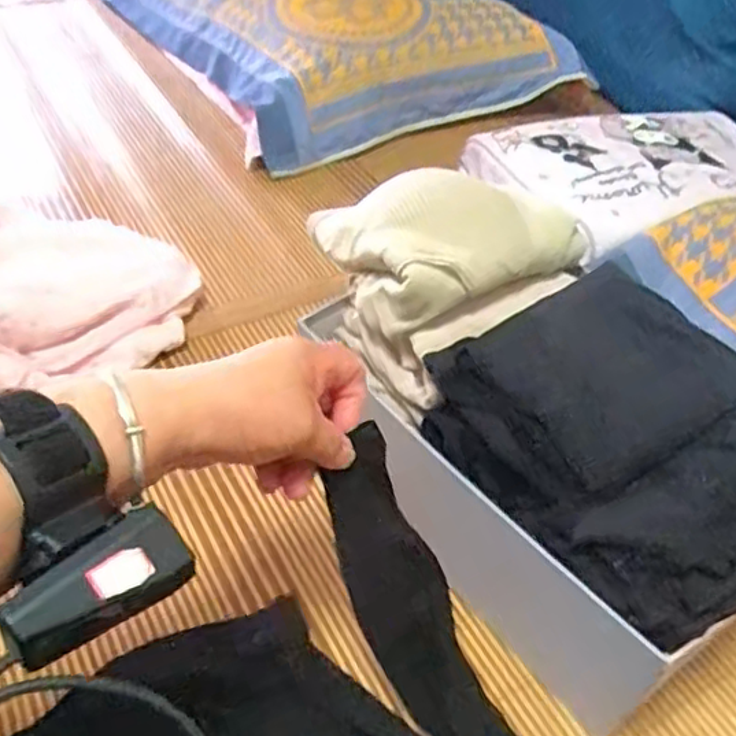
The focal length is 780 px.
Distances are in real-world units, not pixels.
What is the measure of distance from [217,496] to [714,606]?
28.0cm

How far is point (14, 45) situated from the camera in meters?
1.20

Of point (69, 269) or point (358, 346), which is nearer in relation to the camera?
point (358, 346)

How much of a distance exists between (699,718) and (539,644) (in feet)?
0.45

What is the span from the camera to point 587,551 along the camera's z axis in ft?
1.41

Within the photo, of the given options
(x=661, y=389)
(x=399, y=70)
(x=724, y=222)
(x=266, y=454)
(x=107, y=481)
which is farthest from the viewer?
(x=399, y=70)

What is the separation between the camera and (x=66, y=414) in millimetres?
302

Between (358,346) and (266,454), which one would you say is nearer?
(266,454)

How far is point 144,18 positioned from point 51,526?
1.11m

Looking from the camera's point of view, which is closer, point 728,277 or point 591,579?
point 591,579

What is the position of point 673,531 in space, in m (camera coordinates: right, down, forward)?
(0.167, 0.089, 0.422)

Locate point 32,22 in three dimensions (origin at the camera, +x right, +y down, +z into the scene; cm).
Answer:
(-51.5, -52.9, 120.3)

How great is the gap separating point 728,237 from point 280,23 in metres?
0.60

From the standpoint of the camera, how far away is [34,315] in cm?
63.1

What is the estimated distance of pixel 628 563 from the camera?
419 millimetres

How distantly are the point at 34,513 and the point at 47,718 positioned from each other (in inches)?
9.00

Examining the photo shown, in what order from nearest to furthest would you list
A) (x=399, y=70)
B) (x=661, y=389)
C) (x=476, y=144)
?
(x=661, y=389) → (x=476, y=144) → (x=399, y=70)

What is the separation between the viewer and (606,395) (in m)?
0.49

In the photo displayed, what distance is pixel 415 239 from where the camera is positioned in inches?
20.84

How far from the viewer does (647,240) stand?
0.76m

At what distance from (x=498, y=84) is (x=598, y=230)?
1.133 feet

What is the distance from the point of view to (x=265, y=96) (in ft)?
2.95

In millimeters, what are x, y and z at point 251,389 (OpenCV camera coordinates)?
(-52, 10, 348)
